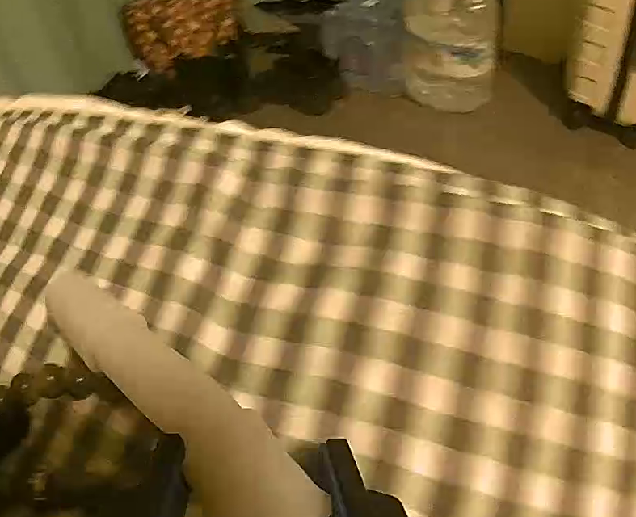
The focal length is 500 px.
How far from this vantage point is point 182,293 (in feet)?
0.605

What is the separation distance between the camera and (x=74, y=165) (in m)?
0.228

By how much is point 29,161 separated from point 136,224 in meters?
0.088

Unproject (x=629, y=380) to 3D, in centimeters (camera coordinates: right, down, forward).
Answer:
(10.7, 3.7, 14.2)

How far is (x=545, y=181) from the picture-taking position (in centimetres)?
110.4

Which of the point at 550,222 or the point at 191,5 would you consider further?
the point at 191,5

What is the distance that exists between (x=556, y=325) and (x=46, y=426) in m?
0.184

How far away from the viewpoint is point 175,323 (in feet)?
0.577

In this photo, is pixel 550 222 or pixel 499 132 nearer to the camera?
pixel 550 222

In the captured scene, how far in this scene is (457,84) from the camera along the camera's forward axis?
47.47 inches

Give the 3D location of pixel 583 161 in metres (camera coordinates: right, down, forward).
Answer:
(0.690, -0.265, 1.146)

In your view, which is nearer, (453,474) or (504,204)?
(453,474)

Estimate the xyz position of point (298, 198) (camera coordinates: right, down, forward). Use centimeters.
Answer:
(-0.8, -2.4, 20.2)

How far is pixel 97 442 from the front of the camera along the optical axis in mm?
150

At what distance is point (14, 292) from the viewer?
0.191 m

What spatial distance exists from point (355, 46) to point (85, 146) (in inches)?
46.97

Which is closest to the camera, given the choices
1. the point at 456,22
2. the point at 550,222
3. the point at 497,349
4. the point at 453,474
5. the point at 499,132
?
the point at 453,474

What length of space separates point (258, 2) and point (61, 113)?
5.777 feet

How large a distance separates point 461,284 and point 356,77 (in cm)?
127.2

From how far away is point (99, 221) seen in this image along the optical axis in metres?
0.210

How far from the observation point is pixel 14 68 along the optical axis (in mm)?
946

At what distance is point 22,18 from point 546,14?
4.959 ft

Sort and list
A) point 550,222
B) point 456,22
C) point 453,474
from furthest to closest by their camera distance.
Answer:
point 456,22
point 550,222
point 453,474
